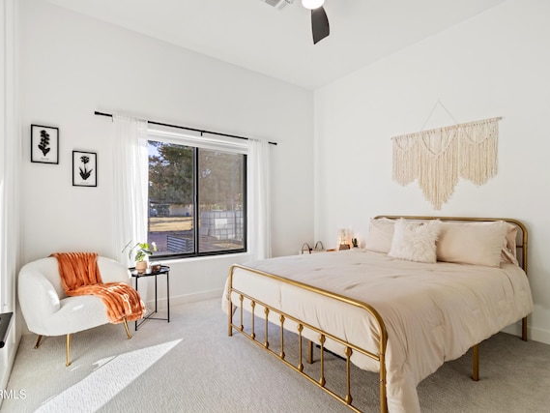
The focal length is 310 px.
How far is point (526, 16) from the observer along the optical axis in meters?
3.00

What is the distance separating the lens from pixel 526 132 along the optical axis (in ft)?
9.89

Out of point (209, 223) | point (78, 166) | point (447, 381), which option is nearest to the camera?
point (447, 381)

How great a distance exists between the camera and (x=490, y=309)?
2269 millimetres

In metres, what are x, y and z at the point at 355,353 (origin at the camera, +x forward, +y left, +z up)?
(1.73, -0.44, -0.81)

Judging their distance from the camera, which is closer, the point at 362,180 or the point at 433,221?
the point at 433,221

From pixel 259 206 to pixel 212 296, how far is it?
1.38m

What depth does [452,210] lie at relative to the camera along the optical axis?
11.6 feet

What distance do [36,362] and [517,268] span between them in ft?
13.2

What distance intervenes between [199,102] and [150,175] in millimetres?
1135

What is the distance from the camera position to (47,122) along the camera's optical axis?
2986mm

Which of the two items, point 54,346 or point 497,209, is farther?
point 497,209

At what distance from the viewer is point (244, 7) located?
10.1ft

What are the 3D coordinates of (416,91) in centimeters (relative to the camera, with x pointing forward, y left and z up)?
(388, -173, 141)

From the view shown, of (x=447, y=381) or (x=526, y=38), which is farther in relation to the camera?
(x=526, y=38)

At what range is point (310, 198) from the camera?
5170 mm

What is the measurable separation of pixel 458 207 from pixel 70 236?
409 centimetres

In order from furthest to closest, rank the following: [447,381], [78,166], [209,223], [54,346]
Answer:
[209,223] → [78,166] → [54,346] → [447,381]

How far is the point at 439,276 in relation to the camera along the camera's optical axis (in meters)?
2.36

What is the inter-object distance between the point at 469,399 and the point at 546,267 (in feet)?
5.52

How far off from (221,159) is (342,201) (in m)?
1.90

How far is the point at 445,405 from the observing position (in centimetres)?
191

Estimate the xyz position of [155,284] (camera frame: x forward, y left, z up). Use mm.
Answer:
(3524, 1368, -893)
